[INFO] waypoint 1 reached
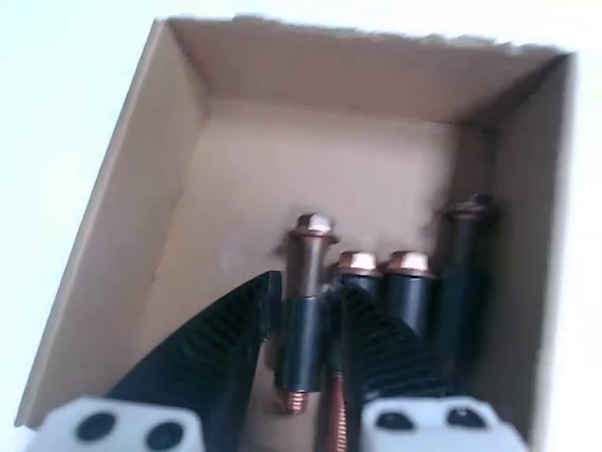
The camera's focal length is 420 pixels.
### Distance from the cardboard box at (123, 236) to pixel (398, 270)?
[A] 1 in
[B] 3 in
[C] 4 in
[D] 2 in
[C] 4 in

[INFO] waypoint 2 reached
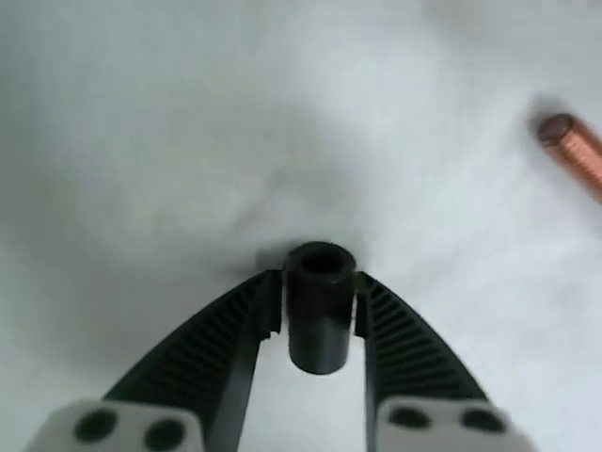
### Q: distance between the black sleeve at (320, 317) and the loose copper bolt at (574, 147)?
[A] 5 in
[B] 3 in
[B] 3 in

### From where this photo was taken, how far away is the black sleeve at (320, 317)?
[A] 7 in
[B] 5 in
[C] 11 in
[B] 5 in

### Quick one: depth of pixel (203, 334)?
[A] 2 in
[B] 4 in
[B] 4 in

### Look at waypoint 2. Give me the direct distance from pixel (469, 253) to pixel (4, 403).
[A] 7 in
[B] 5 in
[A] 7 in

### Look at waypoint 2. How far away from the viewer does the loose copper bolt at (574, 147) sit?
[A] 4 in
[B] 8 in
[A] 4 in

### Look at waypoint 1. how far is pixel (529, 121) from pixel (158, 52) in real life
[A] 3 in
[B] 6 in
[B] 6 in

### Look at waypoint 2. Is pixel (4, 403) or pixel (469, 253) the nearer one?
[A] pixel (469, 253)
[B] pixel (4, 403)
[A] pixel (469, 253)

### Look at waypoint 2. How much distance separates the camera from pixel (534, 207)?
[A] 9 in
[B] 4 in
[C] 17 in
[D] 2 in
[B] 4 in

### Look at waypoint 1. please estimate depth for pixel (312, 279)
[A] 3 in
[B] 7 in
[B] 7 in

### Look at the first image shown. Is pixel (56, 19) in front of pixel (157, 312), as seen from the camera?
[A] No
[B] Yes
[A] No

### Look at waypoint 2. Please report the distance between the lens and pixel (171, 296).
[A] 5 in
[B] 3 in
[A] 5 in

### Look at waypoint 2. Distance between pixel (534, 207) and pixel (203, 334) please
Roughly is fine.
4 in

